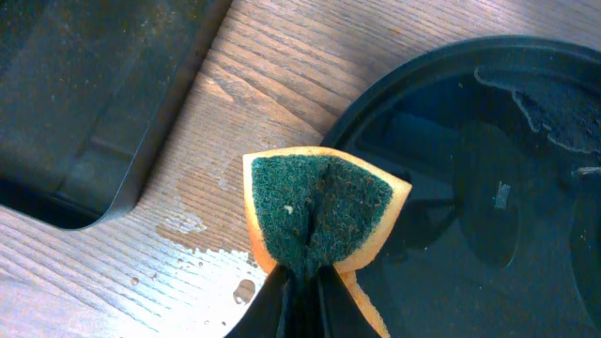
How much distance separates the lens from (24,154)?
22.8 cm

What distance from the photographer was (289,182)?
99 mm

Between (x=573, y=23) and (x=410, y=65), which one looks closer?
(x=410, y=65)

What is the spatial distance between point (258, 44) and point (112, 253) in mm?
196

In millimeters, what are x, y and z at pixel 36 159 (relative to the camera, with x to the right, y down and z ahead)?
(-202, -8, 228)

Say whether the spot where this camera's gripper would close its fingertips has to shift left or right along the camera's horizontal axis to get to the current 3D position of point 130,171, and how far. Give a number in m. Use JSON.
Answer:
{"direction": "left", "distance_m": 0.110}

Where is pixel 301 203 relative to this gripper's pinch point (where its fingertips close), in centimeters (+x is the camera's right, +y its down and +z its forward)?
(0.0, -2.3, 0.1)

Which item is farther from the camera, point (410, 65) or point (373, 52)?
point (373, 52)

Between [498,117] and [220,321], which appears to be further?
[498,117]

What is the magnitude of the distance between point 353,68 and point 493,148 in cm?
12.9

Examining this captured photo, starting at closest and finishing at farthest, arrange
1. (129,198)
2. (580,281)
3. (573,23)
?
(129,198) → (580,281) → (573,23)

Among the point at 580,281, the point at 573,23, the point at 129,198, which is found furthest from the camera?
the point at 573,23

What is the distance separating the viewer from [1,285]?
21.6 cm

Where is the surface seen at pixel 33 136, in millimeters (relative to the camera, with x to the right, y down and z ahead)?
(-206, -25, 230)

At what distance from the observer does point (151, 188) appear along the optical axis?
22.9 cm

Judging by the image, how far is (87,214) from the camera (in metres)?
0.222

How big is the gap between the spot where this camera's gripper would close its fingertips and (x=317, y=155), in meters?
0.039

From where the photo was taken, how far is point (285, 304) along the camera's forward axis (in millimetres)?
74

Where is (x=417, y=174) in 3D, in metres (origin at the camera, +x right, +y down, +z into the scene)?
(0.088, 0.004, 0.235)

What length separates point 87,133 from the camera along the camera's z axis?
0.761 feet

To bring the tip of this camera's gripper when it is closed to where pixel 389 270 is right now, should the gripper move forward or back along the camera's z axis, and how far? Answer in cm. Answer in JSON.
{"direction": "forward", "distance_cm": 12.7}

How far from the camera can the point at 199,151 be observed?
0.235 m

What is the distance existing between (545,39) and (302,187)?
0.257 m

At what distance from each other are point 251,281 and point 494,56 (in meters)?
0.256

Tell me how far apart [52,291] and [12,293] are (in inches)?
1.05

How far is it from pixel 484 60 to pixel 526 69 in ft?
0.122

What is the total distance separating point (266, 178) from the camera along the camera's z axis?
0.323ft
